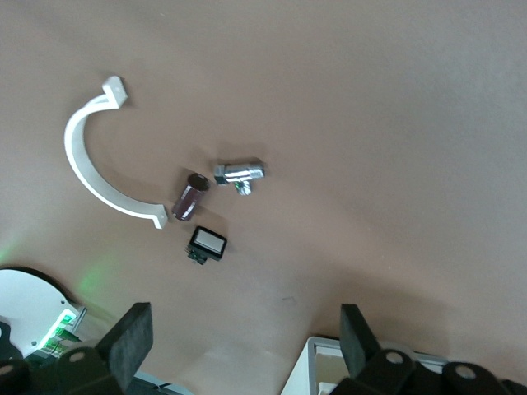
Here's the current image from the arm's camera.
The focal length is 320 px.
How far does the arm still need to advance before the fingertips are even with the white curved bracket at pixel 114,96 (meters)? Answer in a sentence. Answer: The gripper's remaining advance to be level with the white curved bracket at pixel 114,96 is 0.177 m.
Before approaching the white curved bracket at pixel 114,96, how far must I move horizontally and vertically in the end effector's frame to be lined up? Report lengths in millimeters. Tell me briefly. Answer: Move 147 mm left and 155 mm up.
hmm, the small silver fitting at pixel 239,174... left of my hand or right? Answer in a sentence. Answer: Compared with the jaws, the small silver fitting at pixel 239,174 is off to the left.
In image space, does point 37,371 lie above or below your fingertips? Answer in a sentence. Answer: Point 37,371 appears below the fingertips in the photo.
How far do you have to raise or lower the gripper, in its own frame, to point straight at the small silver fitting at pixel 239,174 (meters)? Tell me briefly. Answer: Move the gripper 0.074 m up.
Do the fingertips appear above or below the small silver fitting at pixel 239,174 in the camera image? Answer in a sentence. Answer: The fingertips appear below the small silver fitting at pixel 239,174 in the camera image.
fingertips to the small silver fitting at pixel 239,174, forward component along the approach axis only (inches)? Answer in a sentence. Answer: Moving straight along its axis, the tool tip reaches the level of the small silver fitting at pixel 239,174 after 8.5 in.
